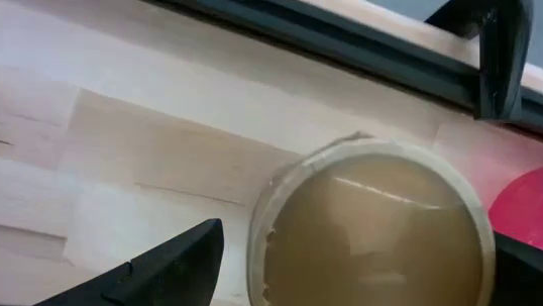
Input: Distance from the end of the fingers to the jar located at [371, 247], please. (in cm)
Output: 3.6
